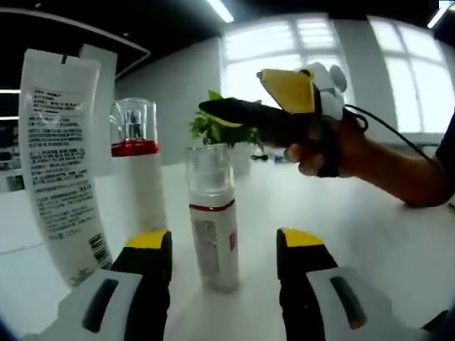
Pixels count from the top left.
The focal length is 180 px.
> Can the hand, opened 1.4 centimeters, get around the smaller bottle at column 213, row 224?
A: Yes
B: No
B: No
